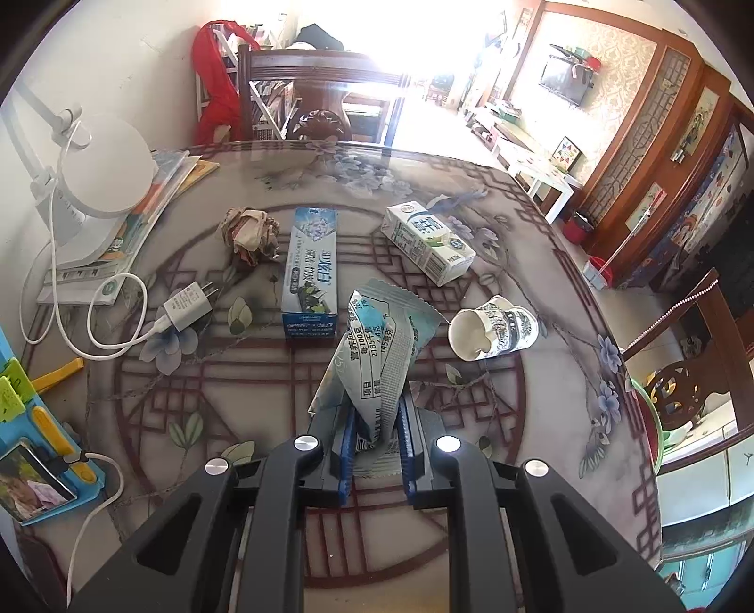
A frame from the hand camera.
To get to the blue toothpaste box at (310, 288) in this view, which way must the paper cup slide, left or right?
Answer:
left
If the fingers spread to 0.02m, is the blue toothpaste box at (310, 288) narrow enough for them?
Answer:
nope
